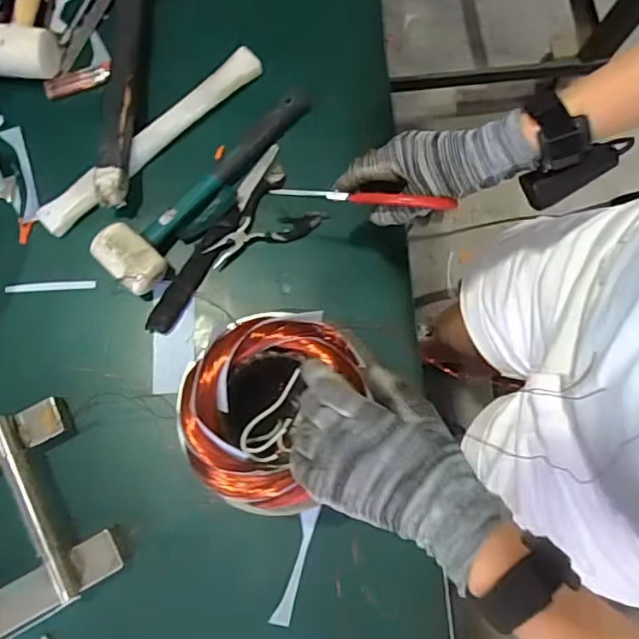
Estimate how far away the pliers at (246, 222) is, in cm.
59.6
